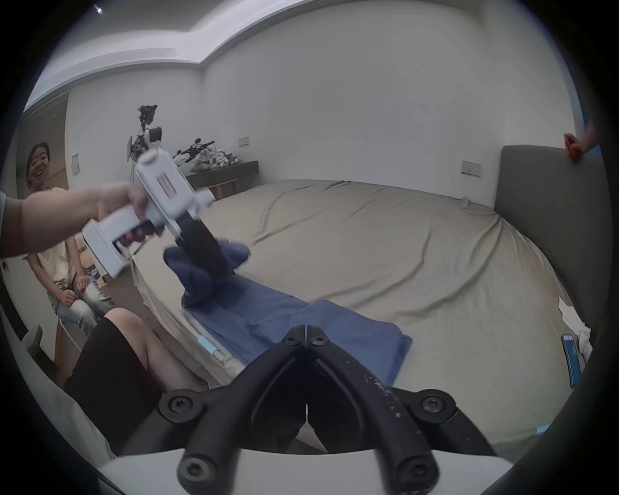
- Does the camera see the surface at (380, 246) from a shorter distance than the surface at (316, 187)? Answer yes or no.
= Yes.
- closer one? the surface at (443, 237) / the surface at (169, 156)
= surface at (169, 156)
- Work out how far the surface at (269, 173) is from the camera's viewpoint. Answer in metres.
= 1.813
- Estimate the distance from the camera to the surface at (341, 303). Answer in metres.
= 0.348
- distance from camera to the surface at (205, 272) in metres?
= 0.282
